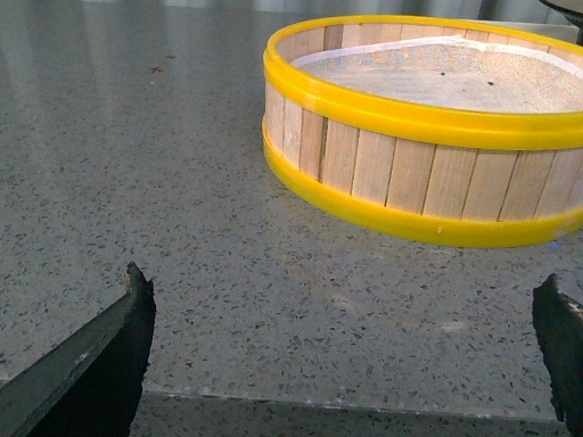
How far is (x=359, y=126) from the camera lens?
20.8 centimetres

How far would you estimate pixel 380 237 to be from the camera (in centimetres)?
22.9

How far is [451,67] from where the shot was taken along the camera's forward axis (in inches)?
14.48

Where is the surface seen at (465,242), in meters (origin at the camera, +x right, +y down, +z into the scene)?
(0.085, 0.012, 0.220)

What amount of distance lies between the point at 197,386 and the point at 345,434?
5.3cm

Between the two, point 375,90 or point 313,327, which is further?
point 375,90

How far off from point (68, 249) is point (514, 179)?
0.207m

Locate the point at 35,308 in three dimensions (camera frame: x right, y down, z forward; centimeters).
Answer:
(-10.2, 3.6, 18.2)

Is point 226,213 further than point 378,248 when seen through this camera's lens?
Yes

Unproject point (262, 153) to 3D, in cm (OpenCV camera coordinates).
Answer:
(-1.9, -4.4, 30.4)

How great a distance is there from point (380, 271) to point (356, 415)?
0.236 ft

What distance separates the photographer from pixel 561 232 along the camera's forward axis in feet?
0.751

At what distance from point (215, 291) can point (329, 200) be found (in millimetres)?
79

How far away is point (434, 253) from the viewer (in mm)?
219

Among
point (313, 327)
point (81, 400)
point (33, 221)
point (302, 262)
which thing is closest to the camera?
point (81, 400)

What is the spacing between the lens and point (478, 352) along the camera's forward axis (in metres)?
0.169

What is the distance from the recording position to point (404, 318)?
18.3 cm

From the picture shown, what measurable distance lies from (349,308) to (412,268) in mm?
42

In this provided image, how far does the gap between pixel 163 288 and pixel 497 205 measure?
6.10 inches

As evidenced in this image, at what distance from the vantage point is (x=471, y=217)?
0.213 meters

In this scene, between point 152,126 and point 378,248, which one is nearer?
point 378,248

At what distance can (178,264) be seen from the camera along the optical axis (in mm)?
207

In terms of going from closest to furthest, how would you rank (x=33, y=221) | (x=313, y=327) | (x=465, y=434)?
(x=465, y=434) → (x=313, y=327) → (x=33, y=221)
